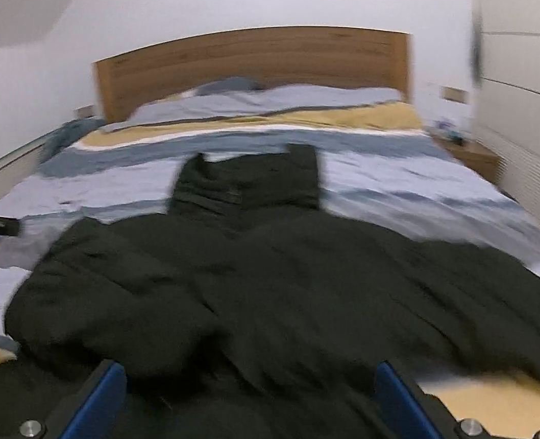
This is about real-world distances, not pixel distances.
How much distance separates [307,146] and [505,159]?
4.527 feet

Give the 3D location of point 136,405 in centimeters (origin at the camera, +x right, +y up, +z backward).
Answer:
(-10.3, -13.9, -19.4)

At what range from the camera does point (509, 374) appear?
0.23 m

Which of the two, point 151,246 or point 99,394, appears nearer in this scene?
point 99,394

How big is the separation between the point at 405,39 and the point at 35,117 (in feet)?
7.22

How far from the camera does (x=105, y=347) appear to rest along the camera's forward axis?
8.80 inches

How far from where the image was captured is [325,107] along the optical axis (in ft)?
4.29

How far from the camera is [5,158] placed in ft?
4.35

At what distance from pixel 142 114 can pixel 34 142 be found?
2.649ft

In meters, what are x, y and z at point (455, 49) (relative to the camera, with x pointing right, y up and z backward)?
(1.055, 1.022, -1.379)

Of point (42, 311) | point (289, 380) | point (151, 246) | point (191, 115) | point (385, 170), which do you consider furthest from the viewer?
point (191, 115)

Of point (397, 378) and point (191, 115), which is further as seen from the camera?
point (191, 115)

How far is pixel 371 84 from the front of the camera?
1.51 m

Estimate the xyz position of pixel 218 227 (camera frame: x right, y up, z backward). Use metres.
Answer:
(-0.077, -0.012, -0.472)

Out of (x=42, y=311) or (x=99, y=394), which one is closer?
(x=99, y=394)

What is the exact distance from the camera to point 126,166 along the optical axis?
0.94 m

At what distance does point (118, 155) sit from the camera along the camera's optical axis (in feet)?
3.53

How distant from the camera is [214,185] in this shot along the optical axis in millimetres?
542

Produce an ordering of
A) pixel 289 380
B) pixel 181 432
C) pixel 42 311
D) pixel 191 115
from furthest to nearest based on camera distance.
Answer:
pixel 191 115 > pixel 42 311 > pixel 289 380 > pixel 181 432

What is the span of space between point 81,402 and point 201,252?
35.6cm

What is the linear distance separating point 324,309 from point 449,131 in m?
1.66

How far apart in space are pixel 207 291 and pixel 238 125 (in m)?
1.00

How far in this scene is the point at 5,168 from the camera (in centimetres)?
133.2
